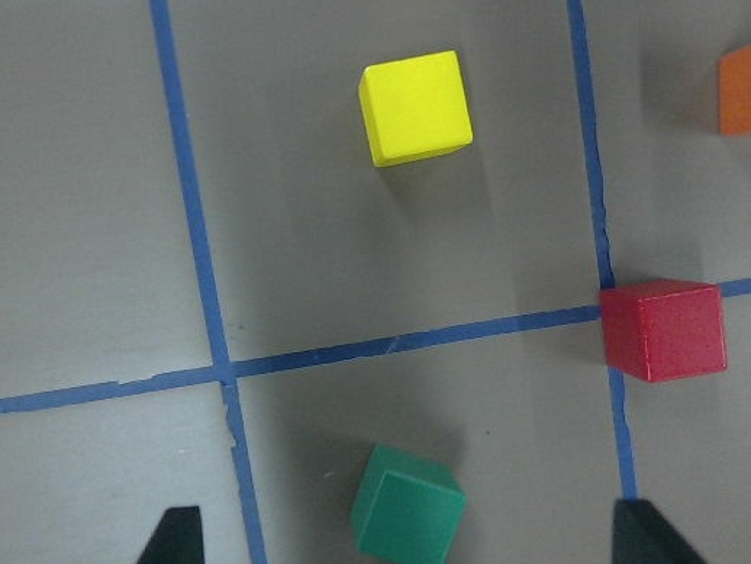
### how far to the red block from the fingertips
Options: 22.3 inches | 2.4 inches | 5.0 inches | 10.6 inches
10.6 inches

